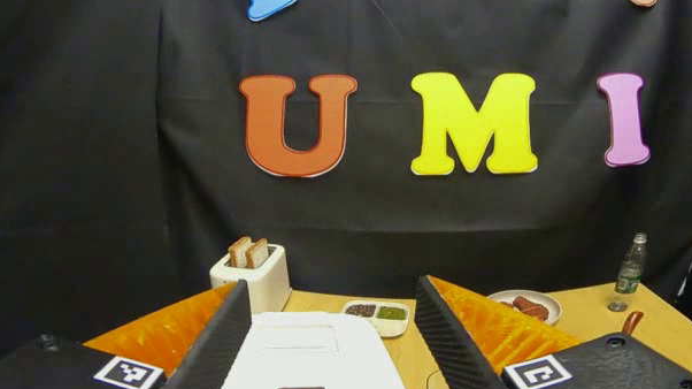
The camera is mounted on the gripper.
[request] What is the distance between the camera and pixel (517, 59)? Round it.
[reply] ~0.72 m
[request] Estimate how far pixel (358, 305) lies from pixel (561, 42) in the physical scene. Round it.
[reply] ~0.84 m
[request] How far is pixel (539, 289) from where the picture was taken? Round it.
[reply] ~0.83 m
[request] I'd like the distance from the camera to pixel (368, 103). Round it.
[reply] ~0.78 m
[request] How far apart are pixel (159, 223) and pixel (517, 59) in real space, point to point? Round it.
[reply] ~0.96 m
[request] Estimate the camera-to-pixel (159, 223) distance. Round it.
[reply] ~0.82 m
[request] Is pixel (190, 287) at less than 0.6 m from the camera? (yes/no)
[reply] no
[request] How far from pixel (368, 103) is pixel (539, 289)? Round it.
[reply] ~0.69 m
